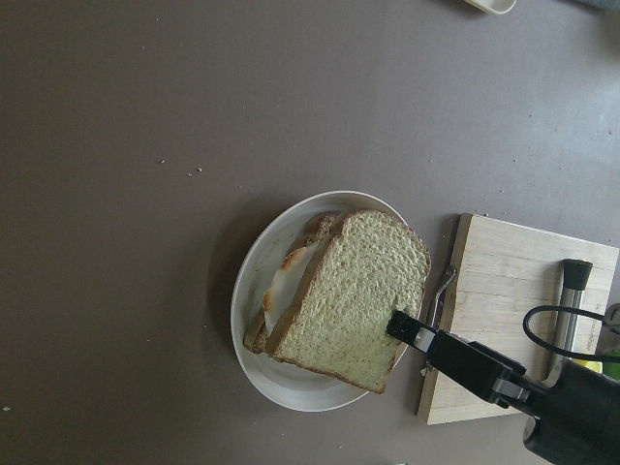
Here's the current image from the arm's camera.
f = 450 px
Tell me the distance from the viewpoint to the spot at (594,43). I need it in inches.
Looks like 22.6 inches.

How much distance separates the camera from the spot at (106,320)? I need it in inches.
I'd say 12.8 inches.

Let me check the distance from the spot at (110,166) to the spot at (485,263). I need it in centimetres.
Just about 39.4 centimetres.

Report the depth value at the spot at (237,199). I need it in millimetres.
I'd estimate 363 millimetres.

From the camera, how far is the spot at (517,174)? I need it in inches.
It's 21.1 inches away.

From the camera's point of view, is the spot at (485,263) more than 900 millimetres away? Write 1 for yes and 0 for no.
0

